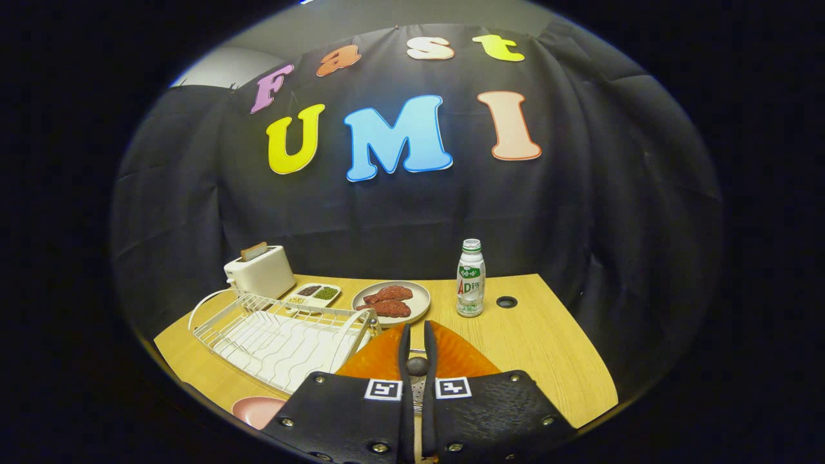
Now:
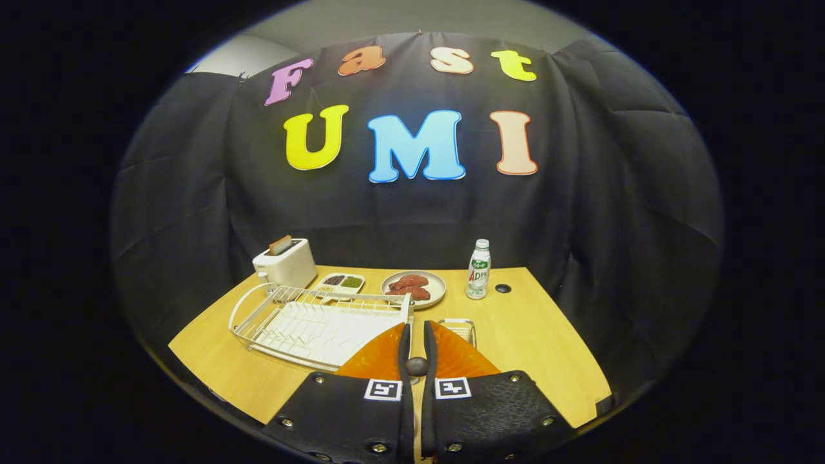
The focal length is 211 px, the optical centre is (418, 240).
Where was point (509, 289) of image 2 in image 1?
[515, 302]
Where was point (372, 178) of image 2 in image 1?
[350, 176]
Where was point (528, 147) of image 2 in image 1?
[527, 128]
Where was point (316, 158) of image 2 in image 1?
[294, 160]
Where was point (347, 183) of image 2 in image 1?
[326, 185]
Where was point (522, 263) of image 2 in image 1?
[533, 269]
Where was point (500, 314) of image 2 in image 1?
[499, 335]
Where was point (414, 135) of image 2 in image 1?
[391, 125]
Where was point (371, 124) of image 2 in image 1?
[348, 119]
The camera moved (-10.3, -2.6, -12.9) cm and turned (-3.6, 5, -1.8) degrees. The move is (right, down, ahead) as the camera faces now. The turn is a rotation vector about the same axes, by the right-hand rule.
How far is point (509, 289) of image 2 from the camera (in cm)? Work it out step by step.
Match in image 1: (515, 302)
Lens distortion: too large to triangulate
Depth: about 63.3 cm
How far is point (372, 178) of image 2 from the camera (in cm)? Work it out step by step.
Match in image 1: (350, 176)
Lens distortion: too large to triangulate
Depth: about 73.7 cm
